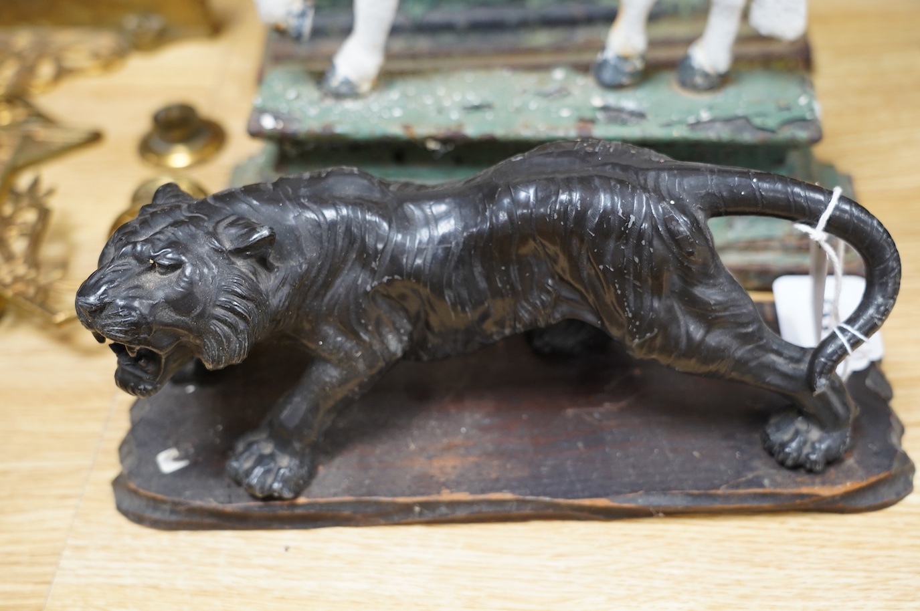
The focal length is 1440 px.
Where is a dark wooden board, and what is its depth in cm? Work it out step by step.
Position in the image: (505, 448)
Edge pixels: (124, 448), (897, 442)
Size in pixels = sqrt((897 - 124)^2 + (448 - 442)^2) = 773 px
Physical size ≈ 34.2 cm
Distance from the camera = focal length * physical size / size in pixels = 1440 * 34.2 / 773 = 63.7 cm
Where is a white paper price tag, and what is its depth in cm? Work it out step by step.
Position in the image: (804, 319)
Edge pixels: (773, 284), (881, 355)
Size in pixels = sqrt((881 - 773)^2 + (355 - 284)^2) = 129 px
Physical size ≈ 6.0 cm
Distance from the camera = focal length * physical size / size in pixels = 1440 * 6.0 / 129 = 67.0 cm
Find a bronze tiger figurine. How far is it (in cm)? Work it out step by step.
Position in the image: (468, 283)
Edge pixels: (76, 299), (899, 277)
Size in pixels = sqrt((899 - 76)^2 + (299 - 277)^2) = 823 px
Physical size ≈ 33.4 cm
Distance from the camera = focal length * physical size / size in pixels = 1440 * 33.4 / 823 = 58.4 cm
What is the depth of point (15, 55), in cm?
86.8
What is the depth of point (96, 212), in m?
0.792
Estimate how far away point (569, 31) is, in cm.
75.2
